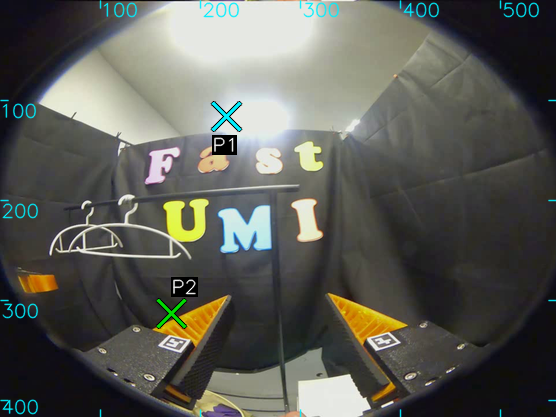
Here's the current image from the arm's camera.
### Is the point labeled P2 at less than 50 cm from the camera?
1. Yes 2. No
2

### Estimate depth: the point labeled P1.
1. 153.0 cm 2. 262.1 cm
2

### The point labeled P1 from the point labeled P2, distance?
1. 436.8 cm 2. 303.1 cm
2

